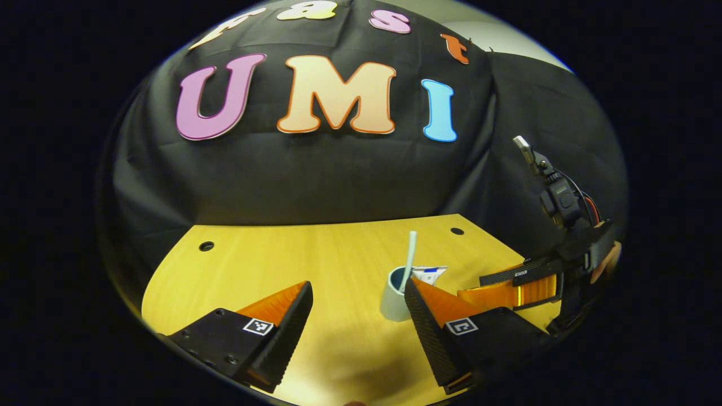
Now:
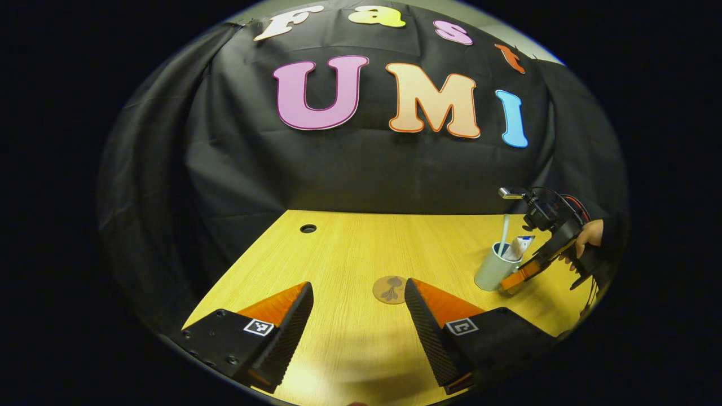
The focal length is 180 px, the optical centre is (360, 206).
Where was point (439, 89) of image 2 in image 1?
[345, 80]
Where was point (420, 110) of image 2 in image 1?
[317, 105]
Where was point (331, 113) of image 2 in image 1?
[219, 119]
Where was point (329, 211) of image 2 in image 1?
[231, 225]
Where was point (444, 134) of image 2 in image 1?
[347, 131]
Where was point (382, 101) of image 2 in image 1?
[275, 100]
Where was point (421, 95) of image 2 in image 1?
[320, 89]
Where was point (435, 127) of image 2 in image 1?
[335, 124]
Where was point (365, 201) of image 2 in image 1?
[263, 213]
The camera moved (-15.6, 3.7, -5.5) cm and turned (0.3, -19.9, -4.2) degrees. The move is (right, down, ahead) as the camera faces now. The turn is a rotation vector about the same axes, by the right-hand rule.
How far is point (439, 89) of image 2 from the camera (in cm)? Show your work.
Same point in image 1: (345, 80)
Lens distortion: too large to triangulate
Depth ≈ 50.2 cm
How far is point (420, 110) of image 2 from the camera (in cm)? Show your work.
Same point in image 1: (317, 105)
Lens distortion: too large to triangulate
Depth ≈ 55.7 cm
